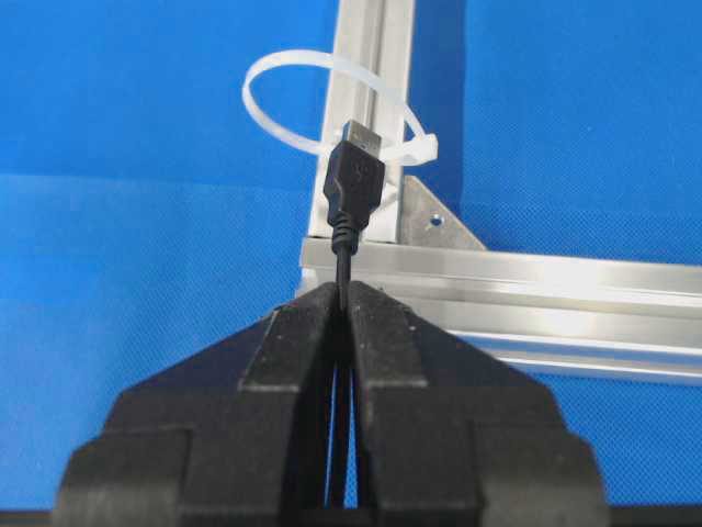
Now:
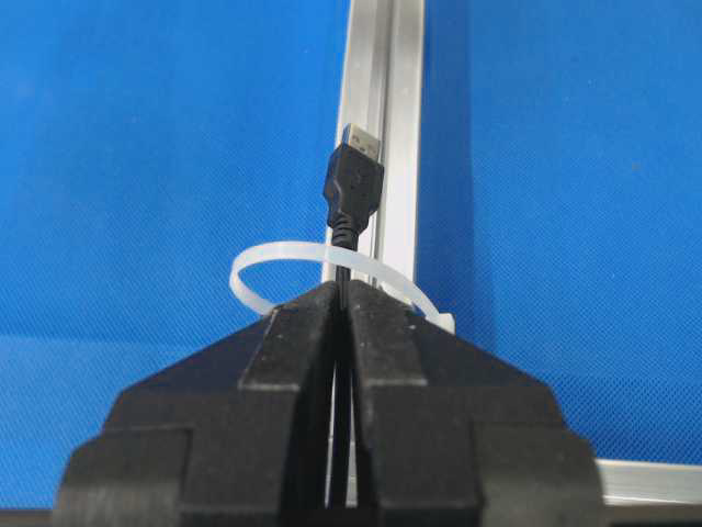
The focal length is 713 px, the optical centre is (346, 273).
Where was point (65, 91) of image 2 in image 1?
out of view
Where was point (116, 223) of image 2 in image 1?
[146, 87]
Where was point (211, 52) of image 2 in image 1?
out of view
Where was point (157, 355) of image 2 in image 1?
[183, 192]
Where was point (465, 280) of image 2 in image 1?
[455, 133]
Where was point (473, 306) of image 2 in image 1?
[461, 154]
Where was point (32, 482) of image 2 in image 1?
[78, 291]
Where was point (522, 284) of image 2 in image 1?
[506, 136]
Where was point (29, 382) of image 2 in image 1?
[73, 214]
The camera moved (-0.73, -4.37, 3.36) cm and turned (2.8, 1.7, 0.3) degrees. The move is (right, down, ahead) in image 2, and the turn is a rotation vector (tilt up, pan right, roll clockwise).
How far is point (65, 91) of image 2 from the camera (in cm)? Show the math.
Match in image 1: out of view, so can't triangulate
Depth ~ 29.2 cm
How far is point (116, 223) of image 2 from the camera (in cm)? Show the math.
Match in image 1: (146, 87)
Lens distortion: small
Without the rotation = (146, 87) rotated by (-2.8, -1.7, -0.3) degrees = (125, 123)
Disparity in y = 123 - 223 = -100 px
Pixels from centre = 123 - 273 = -150 px
Depth = (focal length * move down - pixels from centre * move ahead) / disparity = (713 * (-4.37) - (-150) * 3.36) / (-100) = (-3115.81 - (-504)) / (-100) = -2611.81 / (-100) = 26.1 cm
